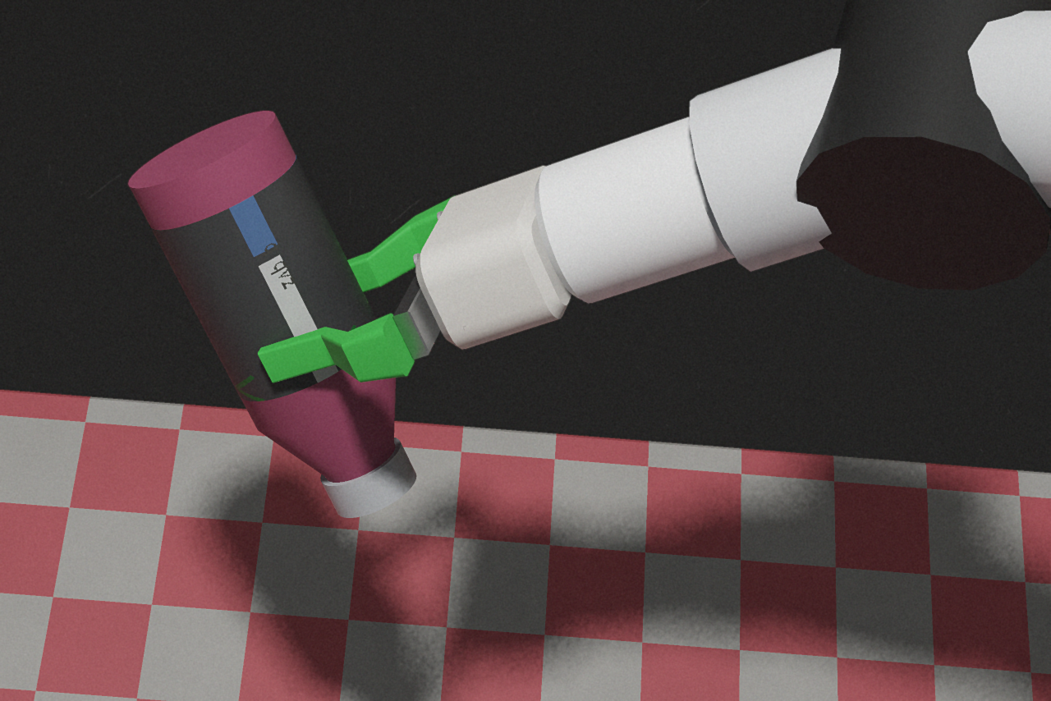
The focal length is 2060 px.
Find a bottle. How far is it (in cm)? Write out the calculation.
Location: (273, 292)
Edge pixels: (194, 134), (381, 508)
Apparent size = √((381 − 194)² + (508 − 134)²) = 418 px
Real size ≈ 13.8 cm
Distance = focal length × real size ÷ apparent size = 2060 × 13.8 ÷ 418 = 68.0 cm
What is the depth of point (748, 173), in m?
0.598
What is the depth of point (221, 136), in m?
0.660
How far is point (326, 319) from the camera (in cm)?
65.6
